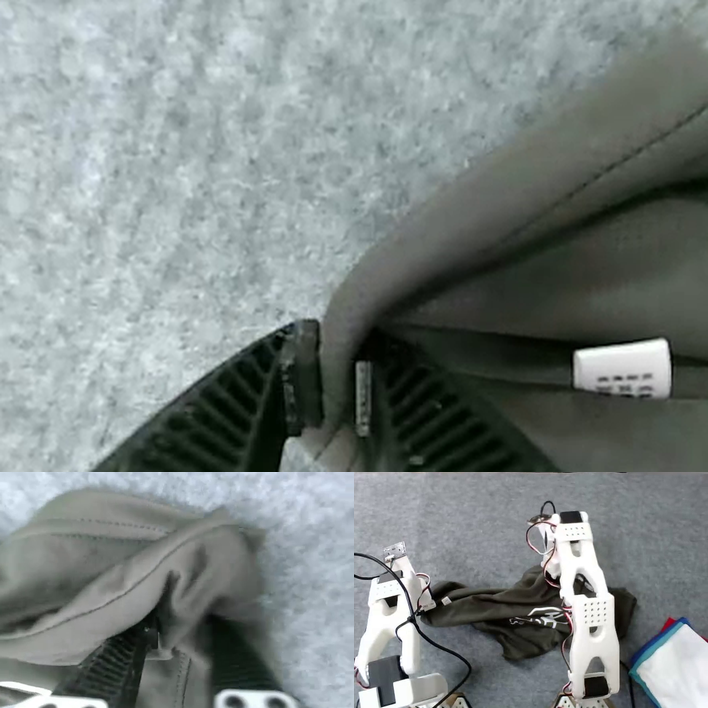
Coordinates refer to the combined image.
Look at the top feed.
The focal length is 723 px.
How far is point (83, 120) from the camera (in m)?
0.129
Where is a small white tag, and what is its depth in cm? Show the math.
Position in the image: (620, 367)
Opposite edges: (573, 368), (672, 368)
Span in pixels = 672 - 573 = 99 px
True span ≈ 1.8 cm
Distance from the camera = focal length · true span / span in pixels = 723 · 1.8 / 99 = 13.1 cm
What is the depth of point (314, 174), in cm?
13.3
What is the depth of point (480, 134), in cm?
13.1
